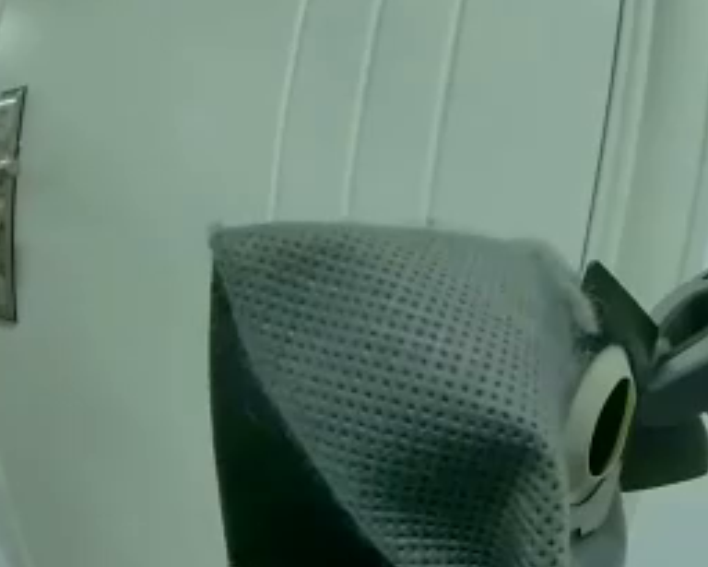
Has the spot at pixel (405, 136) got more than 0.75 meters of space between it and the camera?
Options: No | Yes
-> No
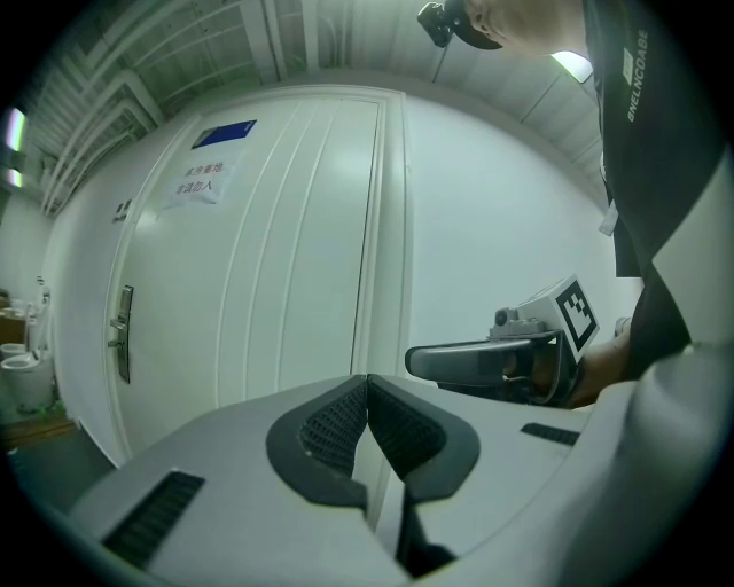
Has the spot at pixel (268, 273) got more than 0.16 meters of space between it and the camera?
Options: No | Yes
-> Yes
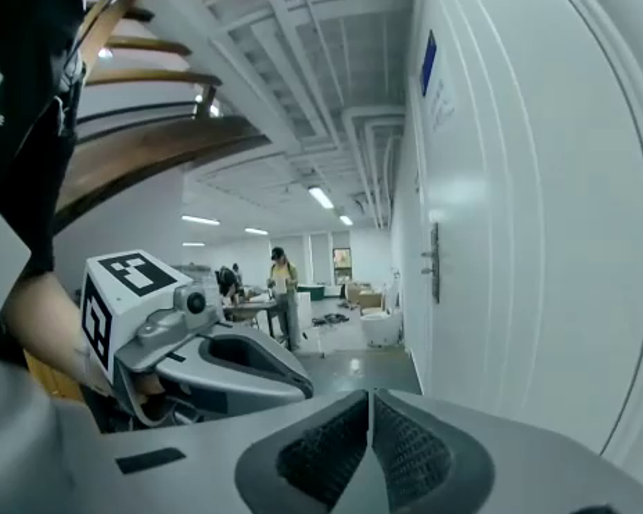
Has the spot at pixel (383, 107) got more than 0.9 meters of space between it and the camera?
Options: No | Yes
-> Yes
